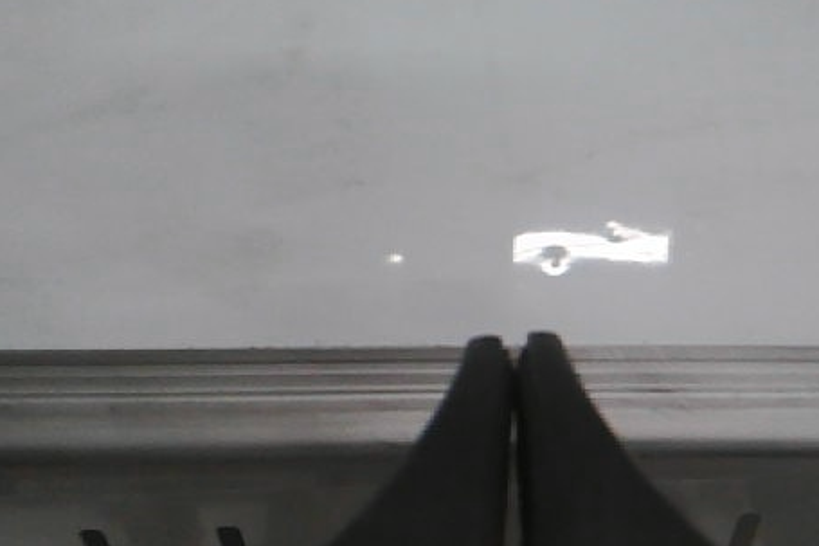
The forward offset of the rail at pixel column 801, row 402 from the gripper's fingertips along the gripper's axis is five centimetres.
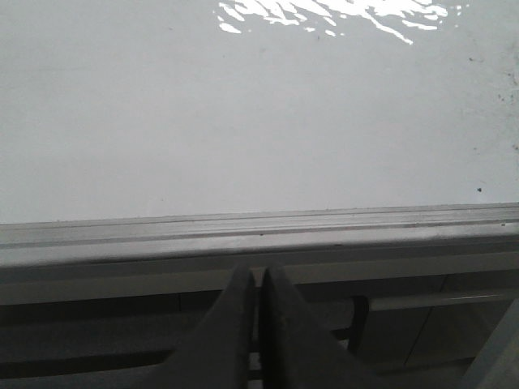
The forward offset of the rail at pixel column 259, row 239 from the gripper's fingertips along the gripper's axis is eight centimetres.
